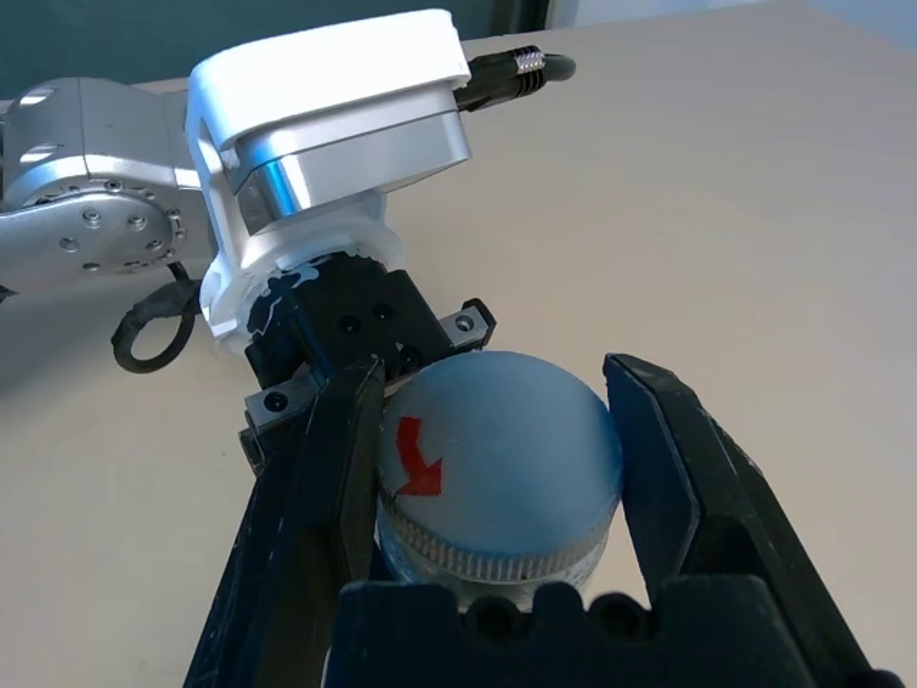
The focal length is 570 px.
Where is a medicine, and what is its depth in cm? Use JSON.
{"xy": [502, 447], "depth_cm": 11.0}
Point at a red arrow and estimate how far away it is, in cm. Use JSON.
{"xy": [424, 479], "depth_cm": 10.7}
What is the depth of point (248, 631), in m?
0.065
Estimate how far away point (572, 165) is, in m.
0.545
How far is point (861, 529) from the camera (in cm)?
29.9
